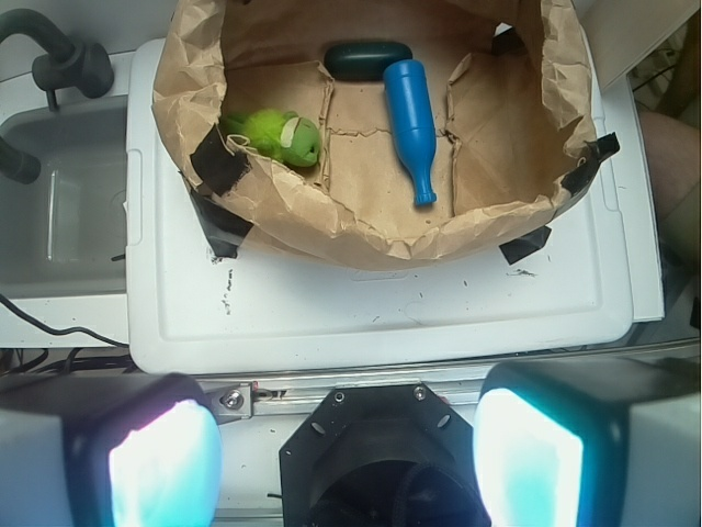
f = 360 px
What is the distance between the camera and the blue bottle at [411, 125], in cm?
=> Depth: 27.2 centimetres.
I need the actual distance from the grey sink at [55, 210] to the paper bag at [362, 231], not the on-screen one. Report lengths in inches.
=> Around 15.7 inches, point to point.
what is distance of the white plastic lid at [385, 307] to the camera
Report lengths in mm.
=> It's about 289 millimetres away.
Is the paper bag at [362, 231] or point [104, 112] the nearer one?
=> the paper bag at [362, 231]
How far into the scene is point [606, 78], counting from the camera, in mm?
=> Point [606, 78] sits about 293 millimetres away.
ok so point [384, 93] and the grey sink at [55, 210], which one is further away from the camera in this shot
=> I think the grey sink at [55, 210].
